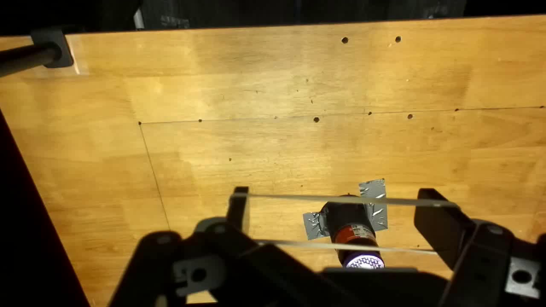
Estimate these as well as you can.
**Question:** please estimate depth for the cup at 347,233
[cm] Roughly is fine. Return JSON.
**Answer:** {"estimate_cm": 54}

**Question:** Report the depth value at point 324,204. [cm] Roughly is fine. Return JSON.
**Answer:** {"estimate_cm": 62}

**Question:** State how much farther from the camera point 415,232 is than point 462,81. [cm] Roughly is fine. Return JSON.
**Answer:** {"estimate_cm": 13}

**Question:** what is distance of the black pole stand at 57,49 to the camera
[cm] Roughly is fine. Return JSON.
**Answer:** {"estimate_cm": 49}

**Question:** Say whether point 387,284 is located less than 5 centimetres from the camera that shot this. Return JSON.
**Answer:** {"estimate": false}

